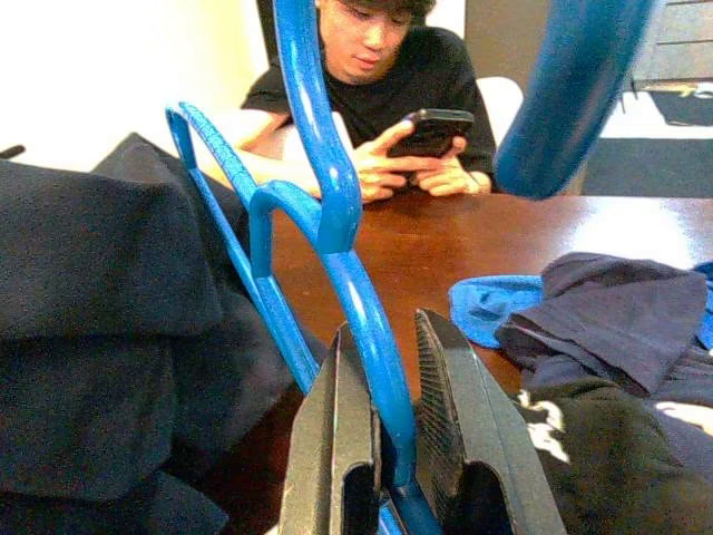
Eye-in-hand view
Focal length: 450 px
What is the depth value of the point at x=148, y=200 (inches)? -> 6.8
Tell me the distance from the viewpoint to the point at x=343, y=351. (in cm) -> 8.8
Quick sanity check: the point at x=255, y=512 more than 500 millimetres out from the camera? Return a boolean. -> false
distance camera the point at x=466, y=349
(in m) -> 0.087
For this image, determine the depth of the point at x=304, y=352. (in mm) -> 139
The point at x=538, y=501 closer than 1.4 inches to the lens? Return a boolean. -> false
